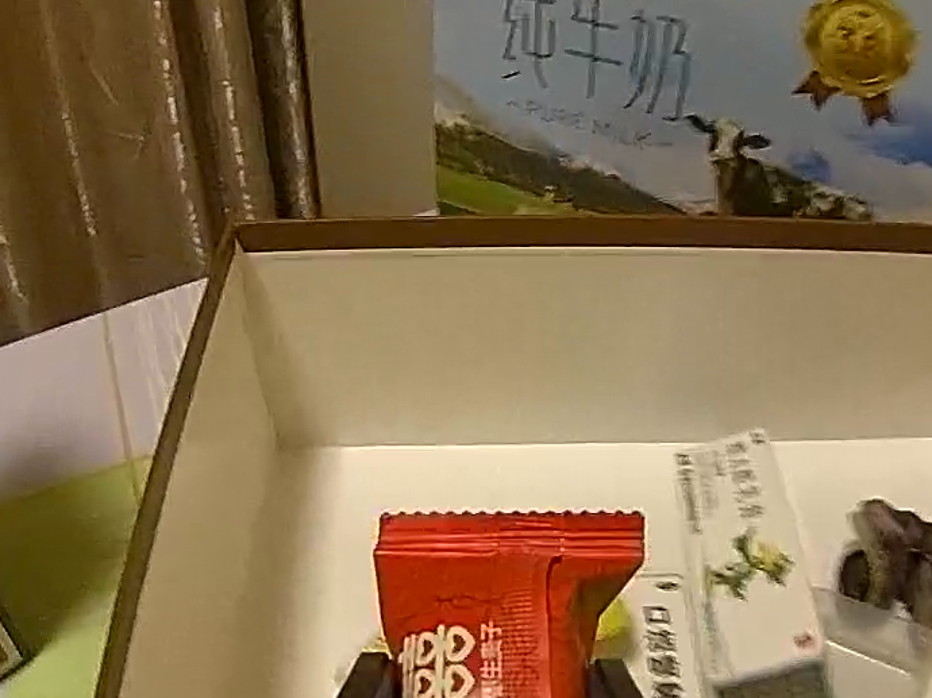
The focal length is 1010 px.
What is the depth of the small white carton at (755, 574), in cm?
33.4
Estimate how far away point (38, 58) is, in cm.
121.1
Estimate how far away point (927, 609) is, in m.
0.342
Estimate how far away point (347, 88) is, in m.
1.173
